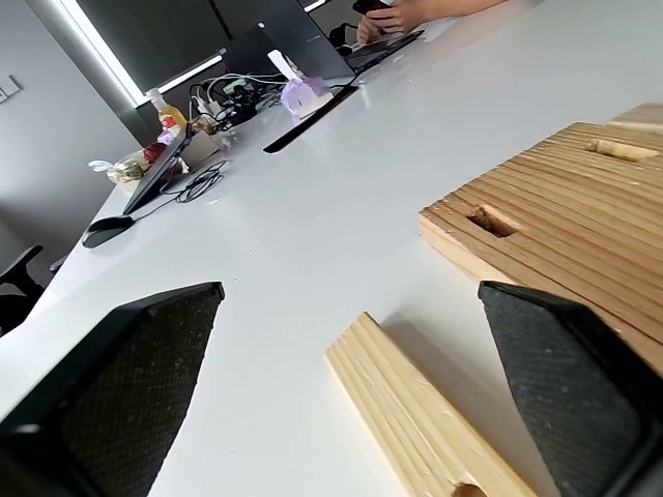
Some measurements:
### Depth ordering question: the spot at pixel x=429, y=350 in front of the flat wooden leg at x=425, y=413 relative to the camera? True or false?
False

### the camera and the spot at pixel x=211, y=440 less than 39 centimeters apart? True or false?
True

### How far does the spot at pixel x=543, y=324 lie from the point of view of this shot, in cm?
6.5

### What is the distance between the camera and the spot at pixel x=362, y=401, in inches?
5.7

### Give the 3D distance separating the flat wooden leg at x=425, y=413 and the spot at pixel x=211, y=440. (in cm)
13.3

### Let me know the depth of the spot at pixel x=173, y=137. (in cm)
90.3

